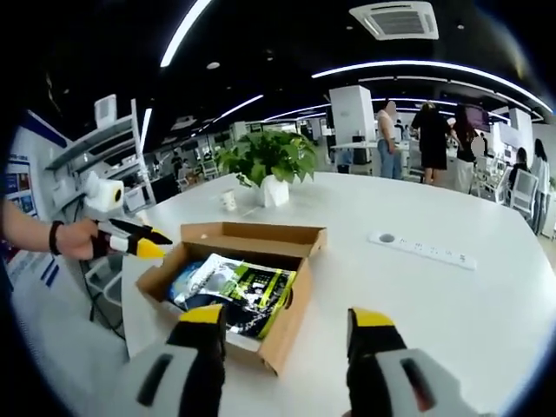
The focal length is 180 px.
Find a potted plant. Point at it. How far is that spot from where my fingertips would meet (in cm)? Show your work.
Where the fingertips would meet: at (300, 297), depth ≈ 12.8 cm
Potted plant: at (270, 162), depth ≈ 59.9 cm
Ahead = object depth - fingertip depth = 59.9 - 12.8 = 47.1 cm
Right of the fingertips ≈ -6.2 cm
Down from the fingertips ≈ -26.5 cm
Total distance = sqrt(ahead^2 + right^2 + down^2) = sqrt(47.1^2 + (-6.2)^2 + (-26.5)^2) = 54.4 cm
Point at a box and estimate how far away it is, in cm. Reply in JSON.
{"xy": [290, 326], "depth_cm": 20.6}
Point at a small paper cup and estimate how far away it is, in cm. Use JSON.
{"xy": [228, 201], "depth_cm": 73.7}
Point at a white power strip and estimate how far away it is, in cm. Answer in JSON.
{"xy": [420, 249], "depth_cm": 33.7}
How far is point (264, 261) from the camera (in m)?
0.29
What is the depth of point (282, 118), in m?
5.63
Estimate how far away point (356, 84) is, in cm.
403.2
